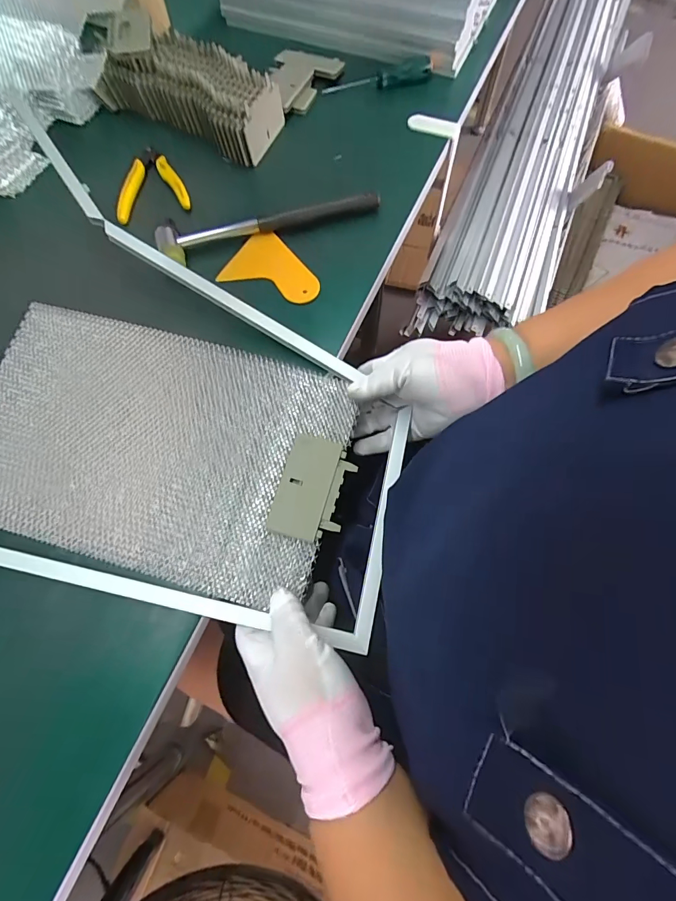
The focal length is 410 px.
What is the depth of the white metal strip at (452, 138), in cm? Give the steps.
Edges: (459, 122), (434, 240)
True span across the line of sight ≈ 15.9 cm
Span in the image = sqrt((459 - 434)^2 + (240 - 122)^2) = 121 px
Depth = focal length * true span / span in the image = 410 * 15.9 / 121 = 53.9 cm
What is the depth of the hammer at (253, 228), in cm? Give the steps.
Edges: (155, 242), (378, 208)
True span across the line of sight ≈ 23.0 cm
Span in the image = sqrt((378 - 155)^2 + (242 - 208)^2) = 226 px
Depth = focal length * true span / span in the image = 410 * 23.0 / 226 = 41.7 cm
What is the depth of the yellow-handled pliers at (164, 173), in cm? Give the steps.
Edges: (116, 204), (192, 204)
True span across the line of sight ≈ 8.4 cm
Span in the image = 192 - 116 = 76 px
Depth = focal length * true span / span in the image = 410 * 8.4 / 76 = 45.3 cm
